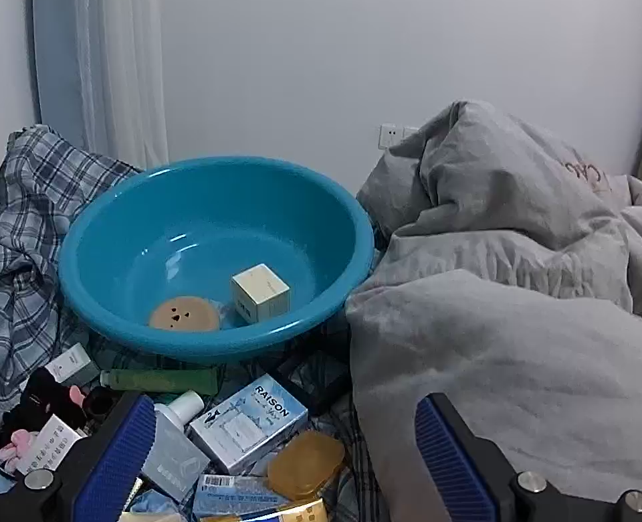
Is the green tube seen at (160, 379) more in the foreground than the round tan disc seen at (184, 316)?
Yes
Which is at less depth: the amber round case seen at (307, 464) or the cream cube box seen at (260, 292)? Answer in a sentence.
The closer one is the amber round case.
What depth does the camera see the light-blue RAISON box seen at (250, 423) at? (Unit: cm) Answer in a sentence.
I'd say 31.6 centimeters.
Looking at this photo, what's the depth of the spot at pixel (467, 211)? (Unit: cm) Tell me briefly.
Roughly 37.3 centimeters.
Which is at less depth: the spot at pixel (171, 451) or the teal plastic basin seen at (210, 255)? Answer in a sentence.
The nearer one is the spot at pixel (171, 451).
Let me know the depth of the grey duvet seen at (571, 349). (Unit: cm) Answer in a sentence.
I'd estimate 17.9 centimeters.
The spot at pixel (305, 99) — depth? (Unit: cm) Answer in a sentence.
Its depth is about 137.5 centimeters.
